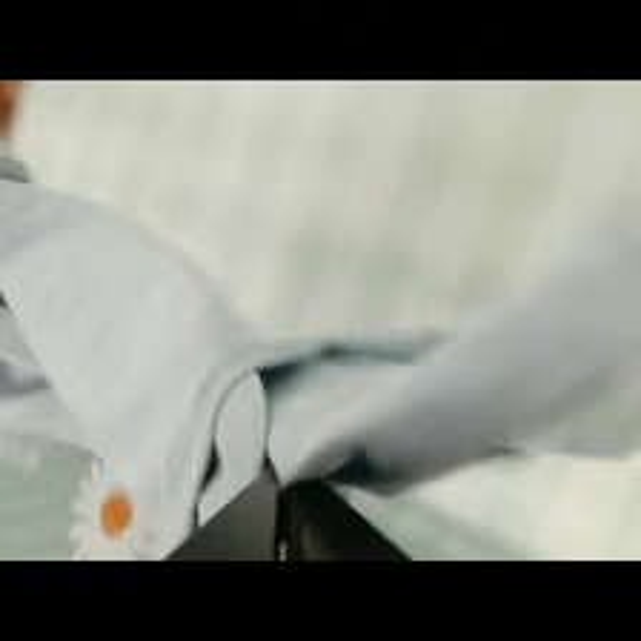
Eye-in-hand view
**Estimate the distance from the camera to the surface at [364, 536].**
14.5 centimetres

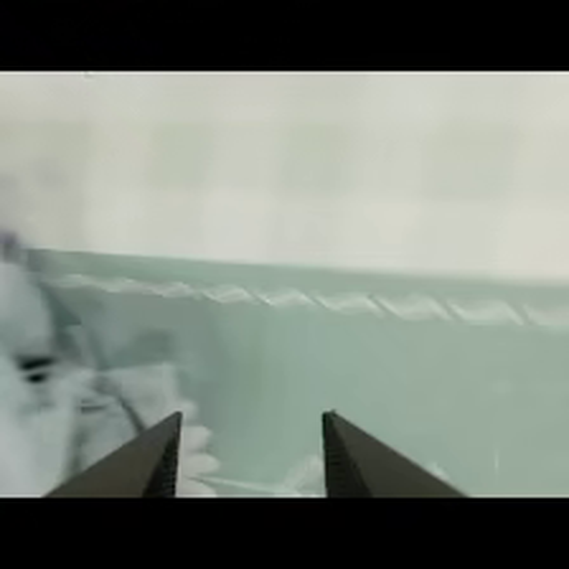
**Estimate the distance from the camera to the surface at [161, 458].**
15.9 centimetres

